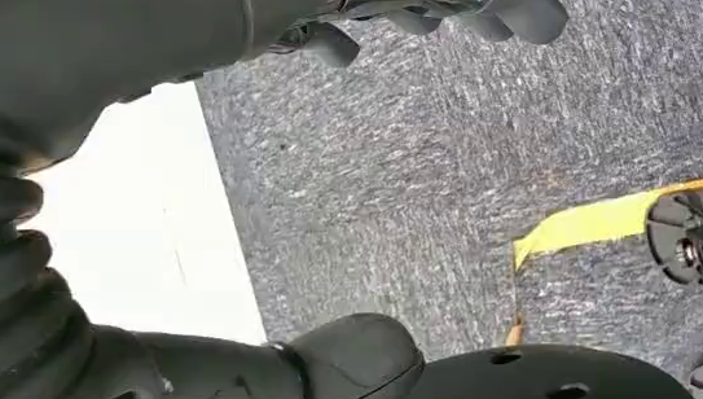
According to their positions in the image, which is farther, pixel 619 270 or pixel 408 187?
pixel 408 187

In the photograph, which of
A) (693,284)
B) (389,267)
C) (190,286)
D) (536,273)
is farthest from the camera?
(190,286)

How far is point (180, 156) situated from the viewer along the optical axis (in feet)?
3.48

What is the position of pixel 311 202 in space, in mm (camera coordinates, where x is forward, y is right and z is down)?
(939, -63, 4)

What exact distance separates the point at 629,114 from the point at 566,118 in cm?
7.1

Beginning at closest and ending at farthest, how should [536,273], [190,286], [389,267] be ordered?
[536,273]
[389,267]
[190,286]

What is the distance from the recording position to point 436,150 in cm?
72.8

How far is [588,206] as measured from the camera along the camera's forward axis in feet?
1.94

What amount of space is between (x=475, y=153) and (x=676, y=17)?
0.914 ft

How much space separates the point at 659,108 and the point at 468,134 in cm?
23.6

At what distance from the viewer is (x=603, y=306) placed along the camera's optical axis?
0.60 metres

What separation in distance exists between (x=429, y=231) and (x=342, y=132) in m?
0.20

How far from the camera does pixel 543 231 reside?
64.1cm

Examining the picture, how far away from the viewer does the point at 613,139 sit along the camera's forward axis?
55.4 centimetres

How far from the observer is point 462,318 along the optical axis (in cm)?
76.2

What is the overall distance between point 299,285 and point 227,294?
6.74 inches

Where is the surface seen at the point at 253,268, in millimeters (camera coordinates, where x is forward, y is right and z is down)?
(1112, -184, 132)

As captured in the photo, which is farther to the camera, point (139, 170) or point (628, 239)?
point (139, 170)

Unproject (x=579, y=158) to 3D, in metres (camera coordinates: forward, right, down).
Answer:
(0.587, 0.253, -0.045)

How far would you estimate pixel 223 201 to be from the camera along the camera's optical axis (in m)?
1.11

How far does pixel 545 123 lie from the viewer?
60.6 cm

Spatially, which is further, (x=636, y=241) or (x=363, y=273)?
(x=363, y=273)

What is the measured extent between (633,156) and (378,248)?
0.41 metres
